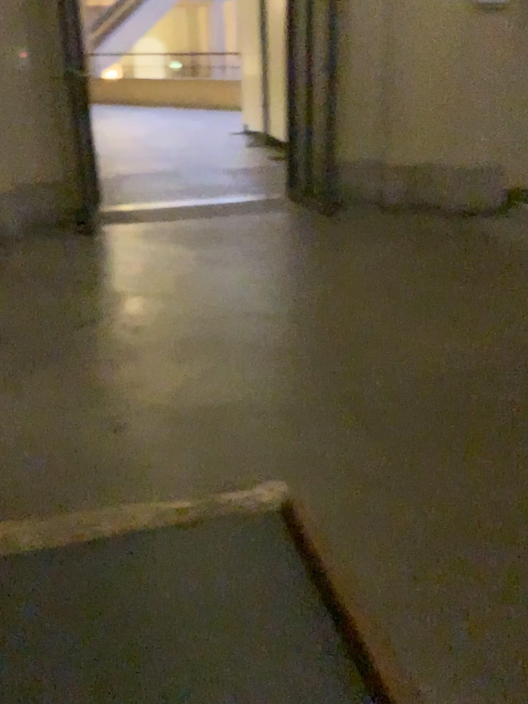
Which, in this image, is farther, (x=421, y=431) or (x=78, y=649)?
(x=421, y=431)

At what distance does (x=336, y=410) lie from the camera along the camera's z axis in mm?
2819

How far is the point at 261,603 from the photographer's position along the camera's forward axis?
1.79 m

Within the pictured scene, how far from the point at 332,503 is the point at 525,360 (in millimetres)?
1335

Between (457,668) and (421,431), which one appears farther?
(421,431)

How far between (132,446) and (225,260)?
2.21 metres

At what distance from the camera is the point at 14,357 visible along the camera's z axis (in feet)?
10.8

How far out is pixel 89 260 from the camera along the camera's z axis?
15.4 feet

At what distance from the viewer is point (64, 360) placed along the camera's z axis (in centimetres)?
327

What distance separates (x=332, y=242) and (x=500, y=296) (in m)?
1.35

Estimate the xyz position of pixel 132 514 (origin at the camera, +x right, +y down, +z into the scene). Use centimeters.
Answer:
(-37, 46, 218)

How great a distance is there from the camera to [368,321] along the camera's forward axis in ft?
11.9

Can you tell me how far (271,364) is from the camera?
322 centimetres

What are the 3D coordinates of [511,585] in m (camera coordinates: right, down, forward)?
(0.61, 0.58, 1.91)

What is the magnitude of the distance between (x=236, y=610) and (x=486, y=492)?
35.9 inches

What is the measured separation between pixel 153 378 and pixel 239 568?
130cm

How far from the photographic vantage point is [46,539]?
2.08 m

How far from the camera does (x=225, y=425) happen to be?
2.74 m

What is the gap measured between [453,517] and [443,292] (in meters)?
2.01

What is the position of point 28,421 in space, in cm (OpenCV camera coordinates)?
(-85, 25, 277)
